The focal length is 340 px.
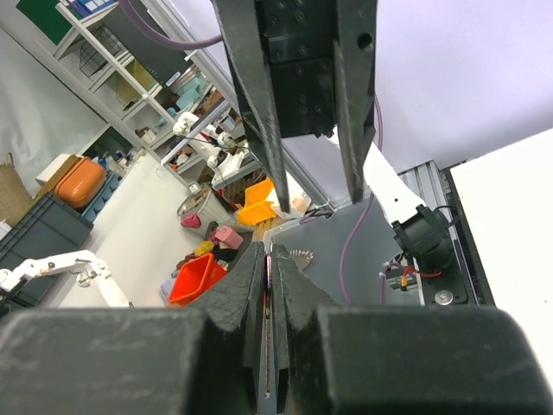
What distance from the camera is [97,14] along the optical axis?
2448 mm

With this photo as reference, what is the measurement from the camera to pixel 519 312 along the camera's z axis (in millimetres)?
507

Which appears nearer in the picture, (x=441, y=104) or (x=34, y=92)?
(x=441, y=104)

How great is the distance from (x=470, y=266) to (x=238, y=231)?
2441 millimetres

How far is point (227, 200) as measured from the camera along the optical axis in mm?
1835

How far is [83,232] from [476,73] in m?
2.24

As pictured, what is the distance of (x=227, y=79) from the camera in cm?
74.0

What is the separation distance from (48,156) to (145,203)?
0.76m

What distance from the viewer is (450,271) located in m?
0.61

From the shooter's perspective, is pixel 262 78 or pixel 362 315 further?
pixel 262 78

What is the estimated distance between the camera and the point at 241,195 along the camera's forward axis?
1.72 meters

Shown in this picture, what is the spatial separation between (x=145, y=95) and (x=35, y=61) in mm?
927

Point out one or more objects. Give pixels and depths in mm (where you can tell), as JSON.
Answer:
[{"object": "red bin", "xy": [200, 277]}, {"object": "orange container", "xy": [74, 181], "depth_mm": 2266}]

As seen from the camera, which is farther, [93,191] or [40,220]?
[93,191]

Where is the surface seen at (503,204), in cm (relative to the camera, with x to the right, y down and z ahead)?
(43.5, -0.4, 64.0)

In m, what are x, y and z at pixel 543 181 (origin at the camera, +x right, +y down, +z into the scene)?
(0.496, -0.047, 0.619)

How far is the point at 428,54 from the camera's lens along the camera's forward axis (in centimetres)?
66.7

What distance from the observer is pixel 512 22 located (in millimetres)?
609
